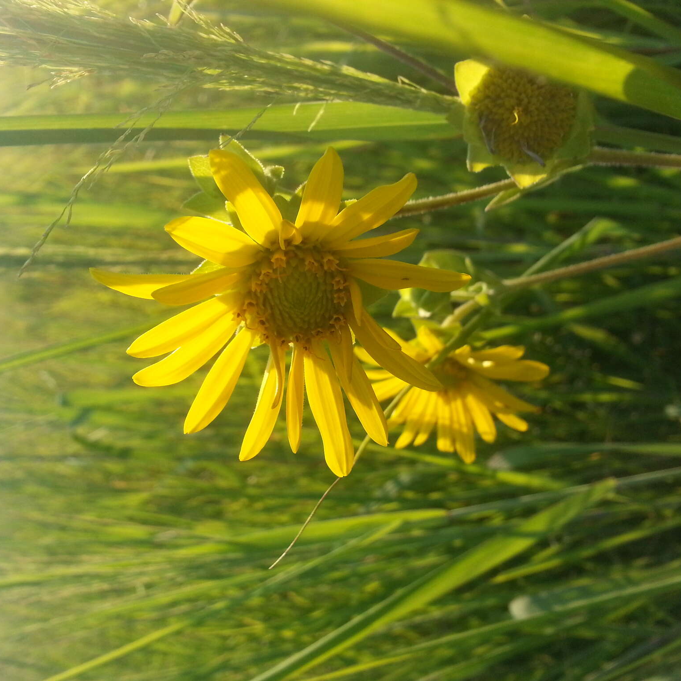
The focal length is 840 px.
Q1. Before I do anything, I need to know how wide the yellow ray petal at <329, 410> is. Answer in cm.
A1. 0.6

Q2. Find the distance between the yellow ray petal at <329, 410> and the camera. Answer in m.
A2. 0.160

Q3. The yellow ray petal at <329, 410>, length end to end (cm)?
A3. 2.6

